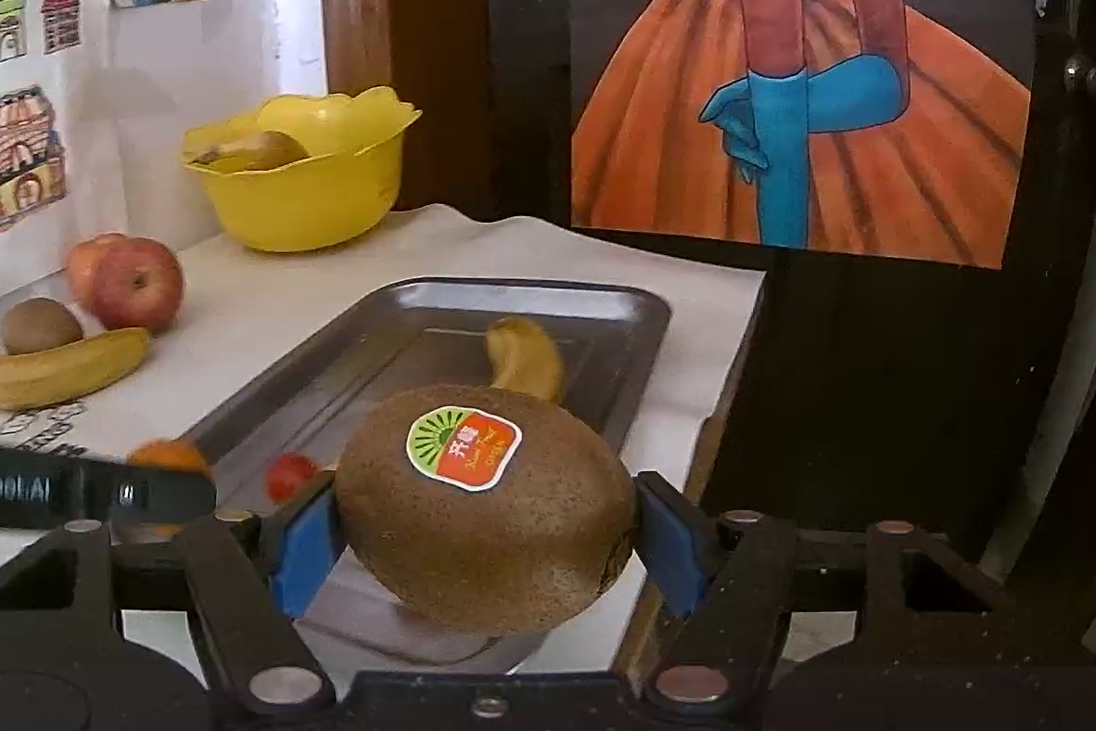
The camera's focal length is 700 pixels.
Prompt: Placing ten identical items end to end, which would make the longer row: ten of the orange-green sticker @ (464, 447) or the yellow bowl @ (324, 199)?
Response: the yellow bowl

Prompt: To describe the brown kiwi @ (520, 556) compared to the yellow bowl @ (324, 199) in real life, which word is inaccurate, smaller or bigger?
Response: bigger

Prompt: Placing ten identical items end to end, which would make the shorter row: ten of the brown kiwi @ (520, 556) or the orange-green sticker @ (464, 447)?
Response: the orange-green sticker

